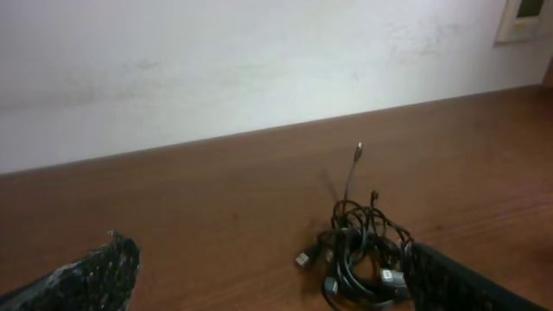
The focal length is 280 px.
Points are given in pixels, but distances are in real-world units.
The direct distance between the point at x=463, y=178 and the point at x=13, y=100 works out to 78.0 cm.
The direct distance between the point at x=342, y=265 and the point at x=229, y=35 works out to 47.1 cm.
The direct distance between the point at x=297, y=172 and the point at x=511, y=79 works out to 79.1 cm.
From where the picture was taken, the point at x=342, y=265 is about 27.5 cm away.
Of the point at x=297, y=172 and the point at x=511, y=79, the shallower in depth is the point at x=297, y=172.
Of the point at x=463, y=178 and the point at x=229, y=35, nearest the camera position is the point at x=463, y=178.
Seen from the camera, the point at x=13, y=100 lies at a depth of 49.5 cm.
